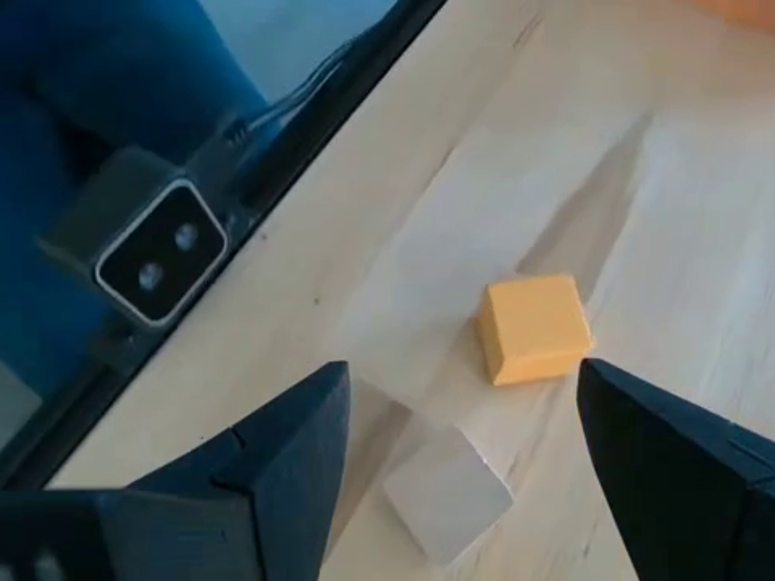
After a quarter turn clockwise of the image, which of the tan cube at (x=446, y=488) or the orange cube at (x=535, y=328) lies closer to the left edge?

the tan cube

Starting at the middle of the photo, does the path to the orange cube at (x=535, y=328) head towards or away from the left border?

away from

